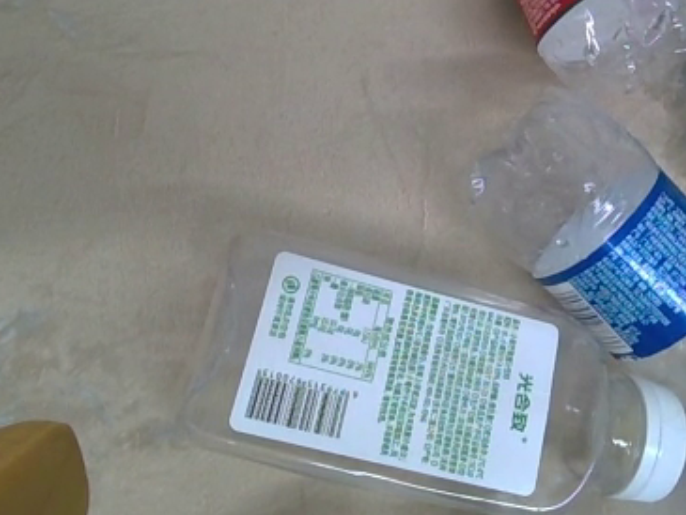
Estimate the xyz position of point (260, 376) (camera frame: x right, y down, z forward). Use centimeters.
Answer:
(-2.3, 3.3, 21.3)

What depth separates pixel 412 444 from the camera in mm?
219

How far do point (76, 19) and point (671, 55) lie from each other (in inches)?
8.57

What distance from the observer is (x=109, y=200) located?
25.7 cm

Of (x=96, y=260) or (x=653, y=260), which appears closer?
(x=653, y=260)

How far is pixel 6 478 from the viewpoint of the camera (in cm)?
8.5

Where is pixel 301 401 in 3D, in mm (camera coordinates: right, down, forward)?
(-11, 40, 215)

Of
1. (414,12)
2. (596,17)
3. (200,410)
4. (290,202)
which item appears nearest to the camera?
(200,410)

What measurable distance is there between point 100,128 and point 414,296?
0.411 ft

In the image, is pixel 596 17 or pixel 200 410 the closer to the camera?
pixel 200 410

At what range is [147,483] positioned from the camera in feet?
0.801

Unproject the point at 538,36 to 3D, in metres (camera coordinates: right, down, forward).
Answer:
(0.073, -0.082, 0.262)

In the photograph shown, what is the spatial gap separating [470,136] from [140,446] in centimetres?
16.1

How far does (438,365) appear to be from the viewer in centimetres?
22.5

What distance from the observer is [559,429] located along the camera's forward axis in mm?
226

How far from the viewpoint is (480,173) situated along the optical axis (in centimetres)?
24.4

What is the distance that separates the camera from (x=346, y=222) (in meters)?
0.270

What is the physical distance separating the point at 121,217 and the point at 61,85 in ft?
0.171

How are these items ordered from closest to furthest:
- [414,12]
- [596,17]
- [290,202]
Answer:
1. [596,17]
2. [290,202]
3. [414,12]

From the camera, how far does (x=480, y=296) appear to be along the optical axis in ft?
0.762

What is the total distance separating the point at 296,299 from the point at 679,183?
179mm

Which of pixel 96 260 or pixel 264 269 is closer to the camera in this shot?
pixel 264 269

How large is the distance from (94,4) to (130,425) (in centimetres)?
14.9
